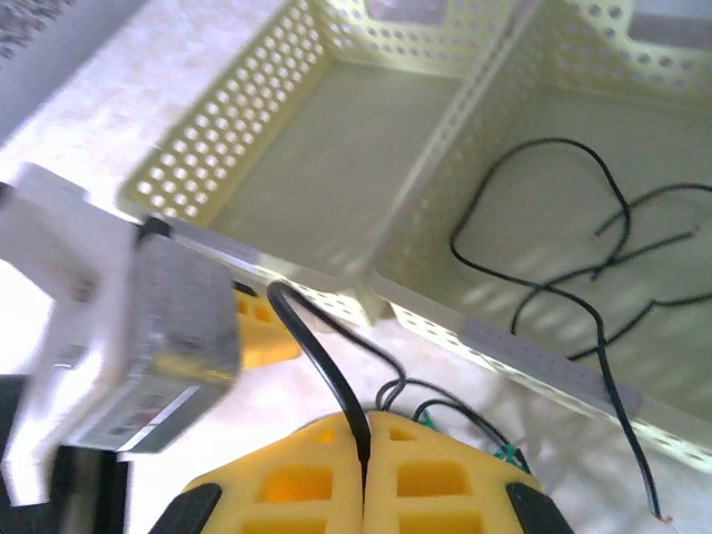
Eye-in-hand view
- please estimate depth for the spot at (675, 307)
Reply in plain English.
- The camera is separated from the spot at (675, 307) by 0.27 m.
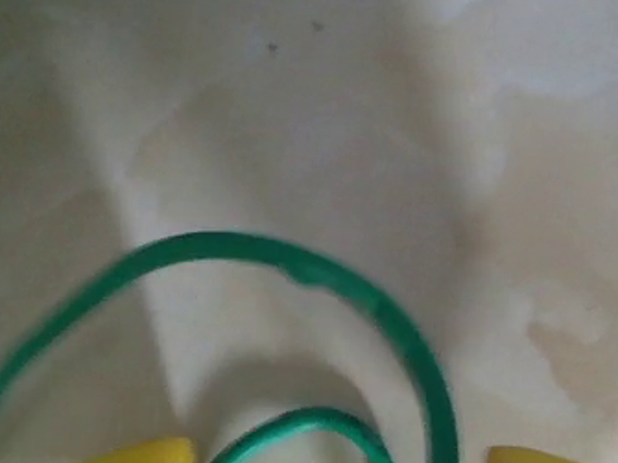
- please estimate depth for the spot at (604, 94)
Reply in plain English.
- The camera is separated from the spot at (604, 94) by 0.12 m.
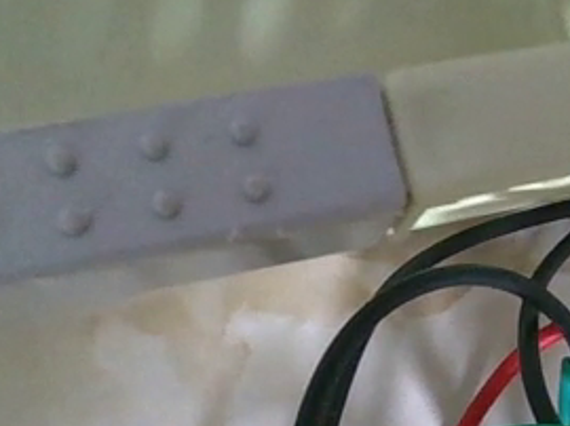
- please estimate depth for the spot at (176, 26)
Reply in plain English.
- The camera is separated from the spot at (176, 26) by 0.15 m.
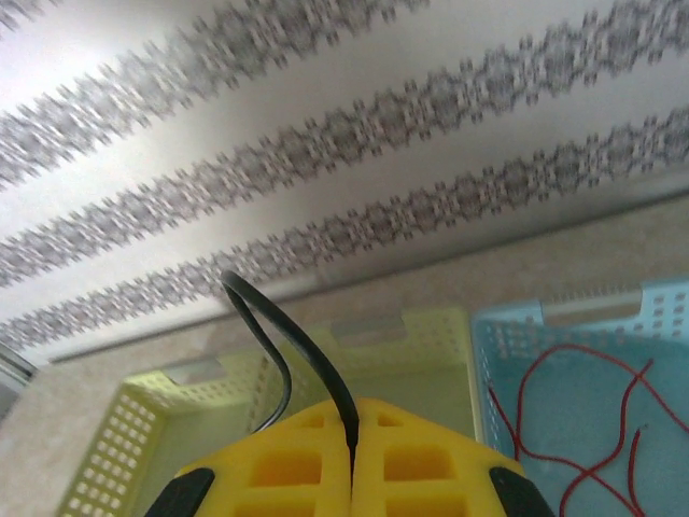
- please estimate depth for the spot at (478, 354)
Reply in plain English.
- The camera is separated from the spot at (478, 354) by 0.37 m.
